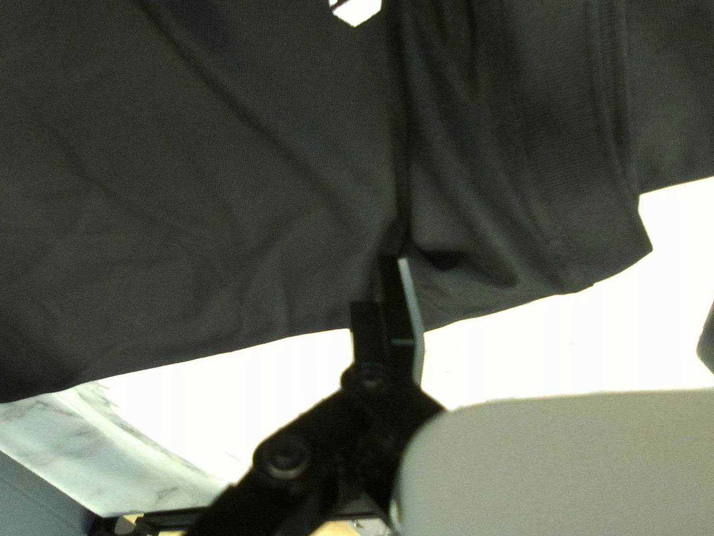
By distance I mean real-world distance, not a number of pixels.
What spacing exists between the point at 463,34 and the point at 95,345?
30.7 centimetres

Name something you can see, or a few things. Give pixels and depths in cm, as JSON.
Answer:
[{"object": "stitched hem", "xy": [601, 189], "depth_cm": 21.5}]

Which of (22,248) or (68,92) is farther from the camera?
(22,248)

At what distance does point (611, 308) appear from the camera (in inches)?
10.52

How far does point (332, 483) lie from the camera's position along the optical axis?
3.80 inches

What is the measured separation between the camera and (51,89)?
0.769ft

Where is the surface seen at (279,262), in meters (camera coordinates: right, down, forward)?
(-0.041, -0.003, 0.280)

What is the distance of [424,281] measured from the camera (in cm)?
25.7

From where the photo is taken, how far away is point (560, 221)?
22.7 centimetres

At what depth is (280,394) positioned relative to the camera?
366 millimetres

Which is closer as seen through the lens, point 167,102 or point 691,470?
point 691,470

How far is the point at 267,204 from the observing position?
25.7 centimetres

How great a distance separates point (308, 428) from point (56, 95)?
0.706 feet

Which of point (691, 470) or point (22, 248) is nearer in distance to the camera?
point (691, 470)

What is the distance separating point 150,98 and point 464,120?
13.3cm

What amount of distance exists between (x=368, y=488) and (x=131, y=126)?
0.203 metres

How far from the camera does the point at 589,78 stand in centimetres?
19.2

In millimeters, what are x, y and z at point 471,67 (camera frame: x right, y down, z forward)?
(41, -71, 196)
